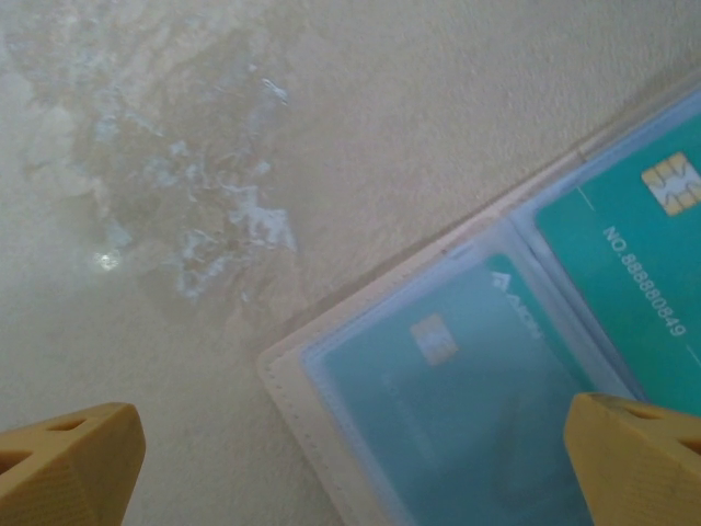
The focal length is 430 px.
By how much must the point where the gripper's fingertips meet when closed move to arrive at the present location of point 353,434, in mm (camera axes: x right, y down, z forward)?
(1, 12, 21)

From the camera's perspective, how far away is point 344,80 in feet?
0.43

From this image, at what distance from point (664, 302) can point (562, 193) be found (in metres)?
0.03

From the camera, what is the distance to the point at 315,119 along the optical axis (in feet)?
0.43

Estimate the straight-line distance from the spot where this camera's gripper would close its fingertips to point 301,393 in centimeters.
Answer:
3.0

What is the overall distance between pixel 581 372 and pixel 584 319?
13 millimetres

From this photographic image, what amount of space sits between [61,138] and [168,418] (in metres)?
0.11

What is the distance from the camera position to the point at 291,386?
122 mm

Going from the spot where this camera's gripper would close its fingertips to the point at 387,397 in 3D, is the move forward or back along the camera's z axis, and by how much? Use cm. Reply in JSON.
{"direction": "forward", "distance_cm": 1.8}

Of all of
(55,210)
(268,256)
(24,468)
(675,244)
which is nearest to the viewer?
(24,468)

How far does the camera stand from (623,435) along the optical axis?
0.07 metres

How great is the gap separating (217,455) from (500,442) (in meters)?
0.08

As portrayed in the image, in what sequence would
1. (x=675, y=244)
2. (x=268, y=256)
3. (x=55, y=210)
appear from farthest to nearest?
(x=55, y=210)
(x=268, y=256)
(x=675, y=244)

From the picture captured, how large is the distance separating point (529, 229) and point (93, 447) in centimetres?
10.7

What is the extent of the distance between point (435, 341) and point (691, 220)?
0.215ft

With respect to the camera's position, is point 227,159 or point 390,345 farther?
point 227,159

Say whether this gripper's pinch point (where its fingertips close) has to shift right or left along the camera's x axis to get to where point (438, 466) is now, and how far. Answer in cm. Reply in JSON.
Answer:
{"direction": "right", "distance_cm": 2.2}

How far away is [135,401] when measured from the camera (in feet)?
0.43

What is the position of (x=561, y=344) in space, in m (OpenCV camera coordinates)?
(0.052, 0.020, 0.103)

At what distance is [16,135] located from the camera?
158 millimetres

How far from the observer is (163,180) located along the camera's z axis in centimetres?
14.1

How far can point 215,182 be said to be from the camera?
13.6cm

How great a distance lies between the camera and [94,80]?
0.502 feet

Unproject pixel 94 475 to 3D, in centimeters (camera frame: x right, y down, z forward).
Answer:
(-4.7, 4.0, 7.9)

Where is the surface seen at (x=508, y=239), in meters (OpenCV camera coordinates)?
(0.042, -0.005, 0.110)
